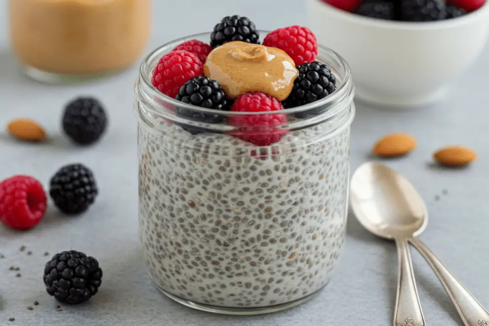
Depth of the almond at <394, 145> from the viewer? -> 544 mm
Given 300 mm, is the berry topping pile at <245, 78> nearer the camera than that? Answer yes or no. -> no
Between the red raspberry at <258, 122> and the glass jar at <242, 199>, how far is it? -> 30 mm
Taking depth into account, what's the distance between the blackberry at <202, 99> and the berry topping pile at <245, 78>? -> 20 mm
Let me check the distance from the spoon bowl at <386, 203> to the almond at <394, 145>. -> 72 mm
